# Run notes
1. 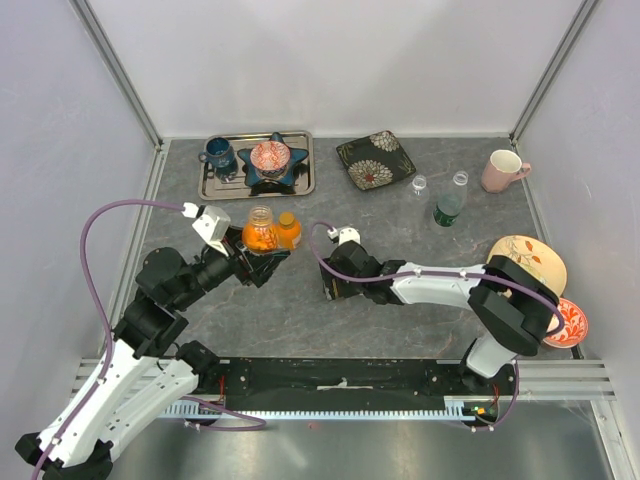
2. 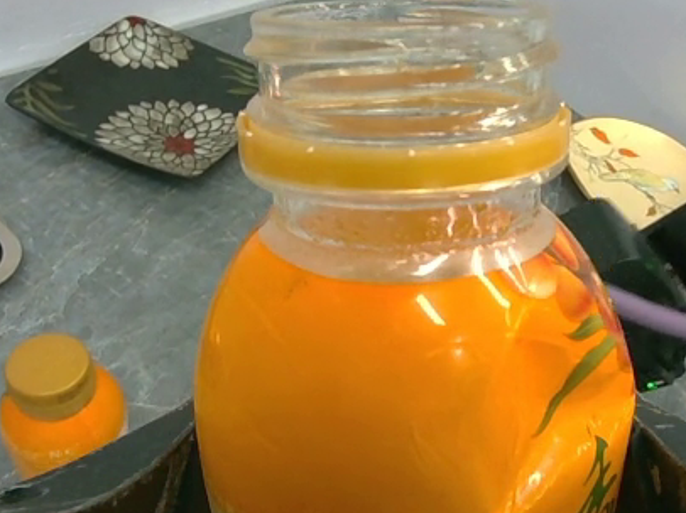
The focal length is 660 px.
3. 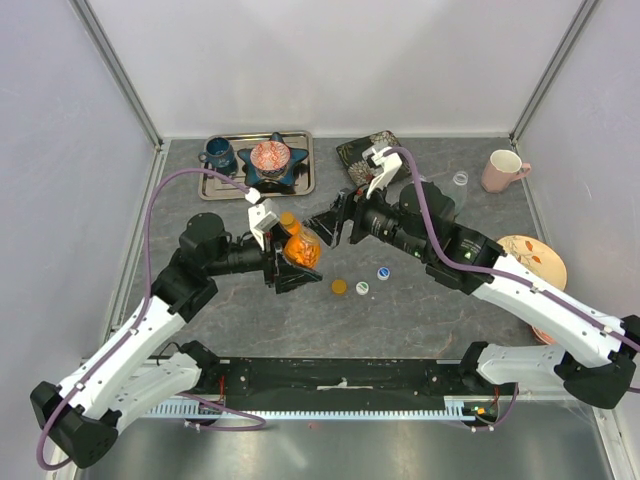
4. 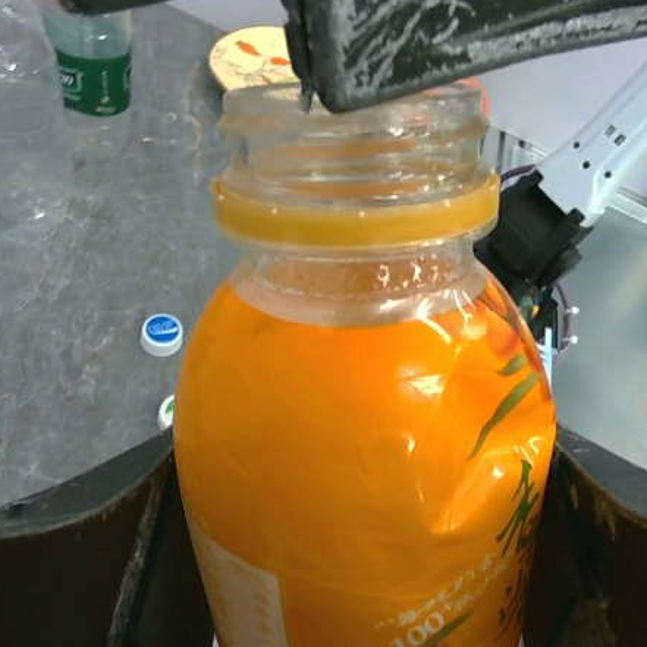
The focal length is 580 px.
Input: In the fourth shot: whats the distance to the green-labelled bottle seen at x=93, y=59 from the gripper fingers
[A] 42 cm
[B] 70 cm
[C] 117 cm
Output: [A] 42 cm
